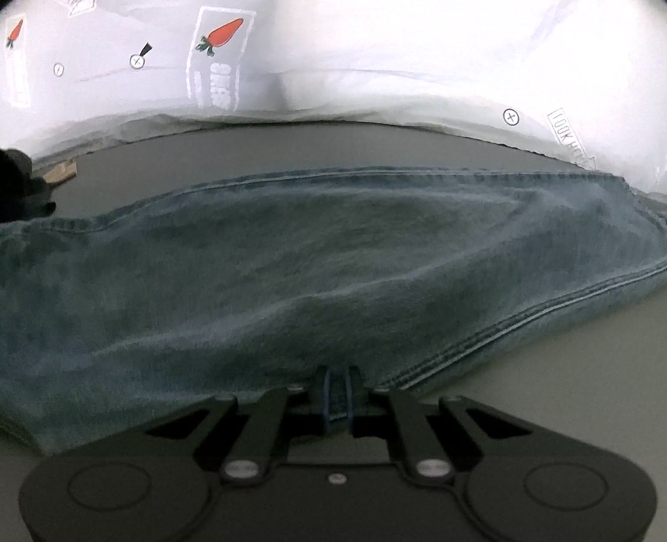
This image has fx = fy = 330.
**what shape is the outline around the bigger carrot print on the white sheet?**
rectangle

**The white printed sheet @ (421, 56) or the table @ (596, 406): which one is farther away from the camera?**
The white printed sheet is the farther one.

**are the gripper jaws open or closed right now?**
nearly closed, small gap

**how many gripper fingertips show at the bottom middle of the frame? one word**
two

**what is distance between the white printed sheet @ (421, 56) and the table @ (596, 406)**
The distance is about 16.9 in.

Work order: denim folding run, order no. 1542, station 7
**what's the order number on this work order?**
1542

